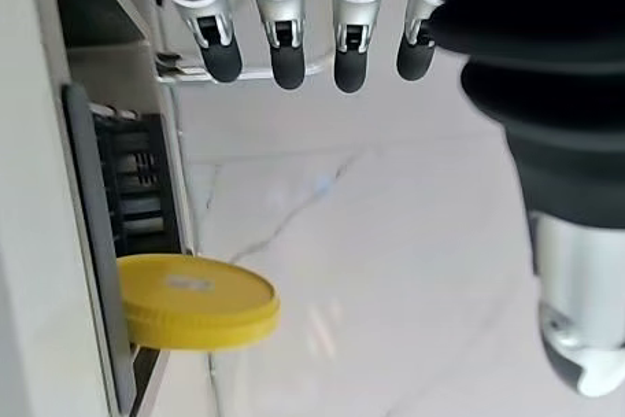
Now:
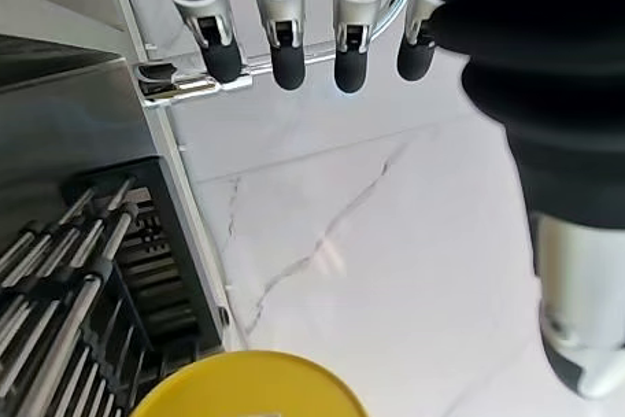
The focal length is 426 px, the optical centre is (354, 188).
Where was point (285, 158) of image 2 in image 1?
[261, 153]
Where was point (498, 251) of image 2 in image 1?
[437, 263]
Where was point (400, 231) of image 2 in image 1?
[351, 230]
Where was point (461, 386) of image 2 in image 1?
[399, 393]
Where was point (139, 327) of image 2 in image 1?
[119, 244]
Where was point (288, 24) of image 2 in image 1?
on the gripper
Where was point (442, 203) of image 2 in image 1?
[388, 211]
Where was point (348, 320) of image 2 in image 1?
[299, 306]
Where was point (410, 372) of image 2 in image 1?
[351, 369]
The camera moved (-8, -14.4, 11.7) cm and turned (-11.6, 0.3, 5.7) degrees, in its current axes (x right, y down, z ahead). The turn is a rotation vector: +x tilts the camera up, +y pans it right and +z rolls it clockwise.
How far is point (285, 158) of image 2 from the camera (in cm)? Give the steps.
Same point in image 1: (261, 153)
Lens distortion: small
Without the rotation = (261, 153) rotated by (11.6, -0.3, -5.7) degrees = (248, 74)
Disparity in y = 74 − 158 = -84 px
Pixels from centre = 74 − 188 = -114 px
Depth = (focal length × move down − pixels from centre × move ahead) ÷ disparity = (426 × (-14.4) − (-114) × 11.7) ÷ (-84) = (-6134.4 − (-1333.8)) ÷ (-84) = -4800.6 ÷ (-84) = 57.2 cm
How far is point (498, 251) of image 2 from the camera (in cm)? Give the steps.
Same point in image 1: (437, 263)
Lens distortion: small
Without the rotation = (437, 263) rotated by (11.6, -0.3, -5.7) degrees = (436, 168)
Disparity in y = 168 − 251 = -83 px
Pixels from centre = 168 − 188 = -20 px
Depth = (focal length × move down − pixels from centre × move ahead) ÷ disparity = (426 × (-14.4) − (-20) × 11.7) ÷ (-83) = (-6134.4 − (-234)) ÷ (-83) = -5900.4 ÷ (-83) = 71.1 cm
